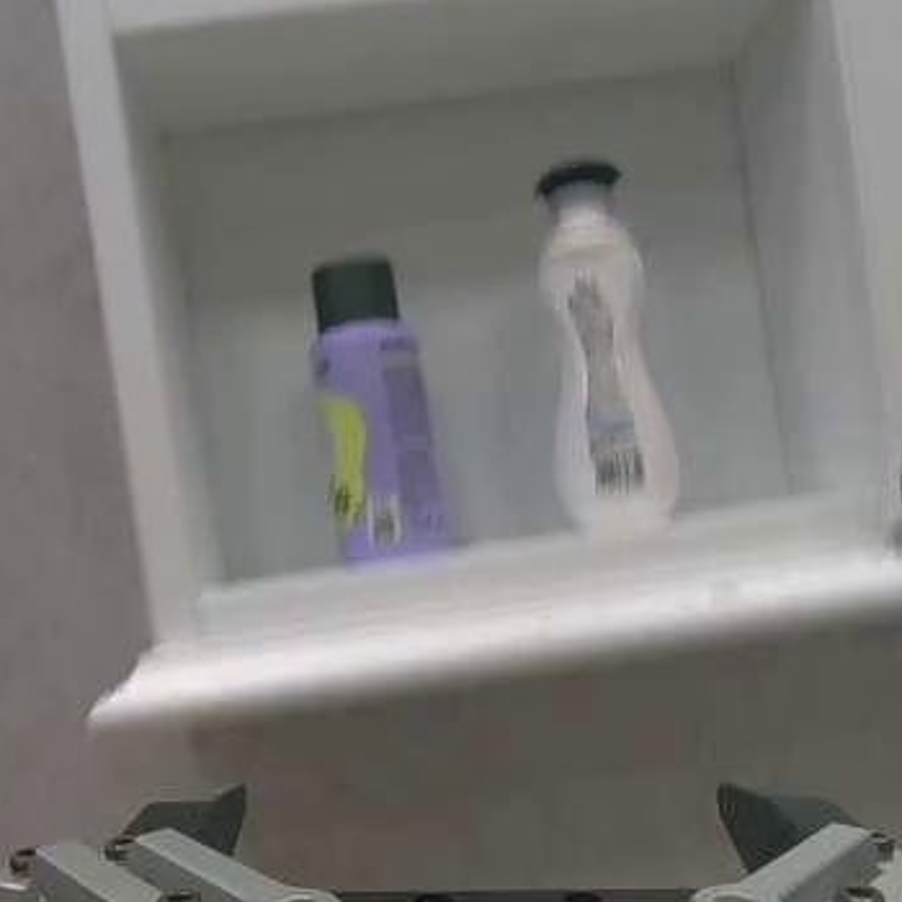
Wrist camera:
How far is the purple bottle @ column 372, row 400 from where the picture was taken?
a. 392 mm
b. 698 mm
a. 392 mm

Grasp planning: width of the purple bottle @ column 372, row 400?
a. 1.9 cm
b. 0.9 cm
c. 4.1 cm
c. 4.1 cm

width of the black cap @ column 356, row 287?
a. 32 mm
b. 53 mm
a. 32 mm

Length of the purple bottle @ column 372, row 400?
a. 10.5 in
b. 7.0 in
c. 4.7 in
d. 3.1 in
c. 4.7 in

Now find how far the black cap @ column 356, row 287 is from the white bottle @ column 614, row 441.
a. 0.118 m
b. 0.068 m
a. 0.118 m

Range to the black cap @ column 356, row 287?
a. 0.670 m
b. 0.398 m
b. 0.398 m

